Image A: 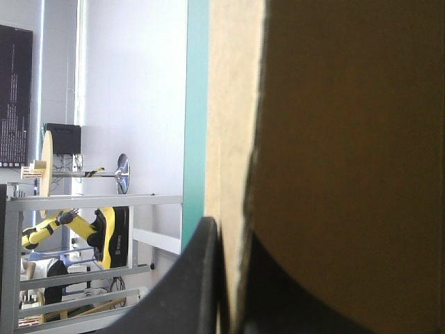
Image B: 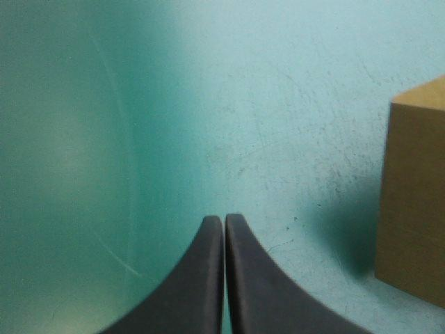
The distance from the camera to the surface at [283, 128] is 0.42 meters.
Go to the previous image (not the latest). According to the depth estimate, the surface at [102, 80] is 3.60 meters from the camera.
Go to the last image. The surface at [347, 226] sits 0.37 meters from the camera.
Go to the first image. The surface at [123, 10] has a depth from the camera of 3.20 meters.
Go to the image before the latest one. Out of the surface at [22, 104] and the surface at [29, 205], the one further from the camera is the surface at [22, 104].
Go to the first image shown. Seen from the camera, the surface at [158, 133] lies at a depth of 2.45 meters.
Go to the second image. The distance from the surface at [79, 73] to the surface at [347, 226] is 0.38 meters.
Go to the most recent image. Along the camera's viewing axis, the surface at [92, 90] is 0.45 meters out.
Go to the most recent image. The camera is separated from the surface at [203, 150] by 0.41 meters.
